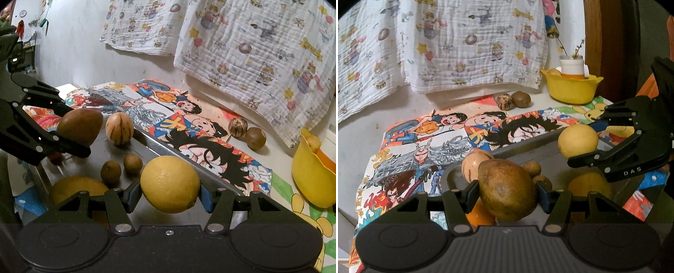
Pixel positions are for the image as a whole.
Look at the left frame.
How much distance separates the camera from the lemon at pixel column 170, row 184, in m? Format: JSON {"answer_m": 0.116}
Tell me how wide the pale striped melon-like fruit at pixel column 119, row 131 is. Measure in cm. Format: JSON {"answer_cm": 4.7}
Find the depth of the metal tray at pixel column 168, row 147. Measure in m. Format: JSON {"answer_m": 0.262}
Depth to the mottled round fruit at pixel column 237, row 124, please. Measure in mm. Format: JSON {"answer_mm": 355}
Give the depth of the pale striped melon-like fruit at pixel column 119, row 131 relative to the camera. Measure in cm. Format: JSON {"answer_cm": 23.4}
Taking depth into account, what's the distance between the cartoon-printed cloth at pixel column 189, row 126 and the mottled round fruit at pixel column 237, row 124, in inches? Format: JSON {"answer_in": 4.7}
